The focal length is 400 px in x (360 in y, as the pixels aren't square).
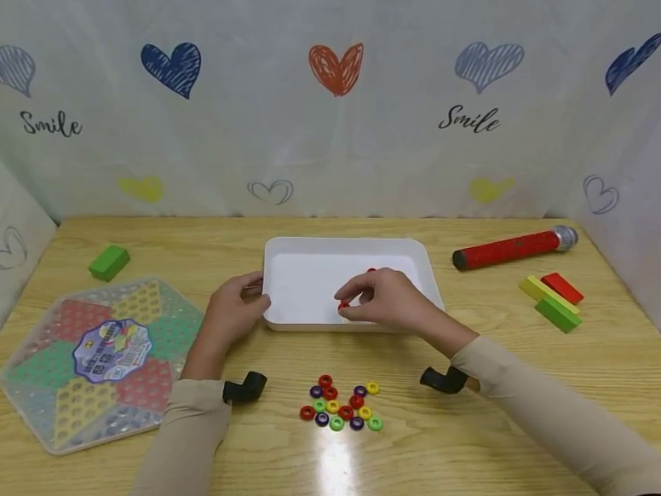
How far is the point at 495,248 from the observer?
71.9 cm

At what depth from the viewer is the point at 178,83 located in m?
0.523

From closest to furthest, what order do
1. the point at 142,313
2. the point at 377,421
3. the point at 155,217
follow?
the point at 377,421 < the point at 142,313 < the point at 155,217

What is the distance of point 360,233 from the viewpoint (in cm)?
75.6

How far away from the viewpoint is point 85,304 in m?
0.565

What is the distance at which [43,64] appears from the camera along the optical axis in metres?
0.477

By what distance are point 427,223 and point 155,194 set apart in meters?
0.515

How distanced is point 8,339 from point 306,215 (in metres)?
0.527

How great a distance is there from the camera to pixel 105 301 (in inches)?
22.84

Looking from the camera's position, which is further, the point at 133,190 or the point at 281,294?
the point at 133,190

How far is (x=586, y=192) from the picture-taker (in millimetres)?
801

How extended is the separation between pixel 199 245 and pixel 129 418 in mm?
340

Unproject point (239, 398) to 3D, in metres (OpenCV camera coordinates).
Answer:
(-0.115, 0.210, 0.481)

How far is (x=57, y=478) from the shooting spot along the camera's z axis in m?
0.414

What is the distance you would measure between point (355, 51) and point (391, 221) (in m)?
0.363

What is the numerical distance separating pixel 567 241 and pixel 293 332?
524mm

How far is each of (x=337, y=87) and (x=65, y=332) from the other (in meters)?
0.540

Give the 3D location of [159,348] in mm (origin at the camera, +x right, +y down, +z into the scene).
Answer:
(-241, 158, 530)

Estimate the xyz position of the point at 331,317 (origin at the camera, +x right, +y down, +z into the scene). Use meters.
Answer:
(0.000, 0.116, 0.594)

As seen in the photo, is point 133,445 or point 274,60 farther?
point 274,60

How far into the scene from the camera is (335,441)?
482 mm

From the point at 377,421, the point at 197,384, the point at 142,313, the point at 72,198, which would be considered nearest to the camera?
the point at 197,384

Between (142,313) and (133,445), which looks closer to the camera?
(133,445)
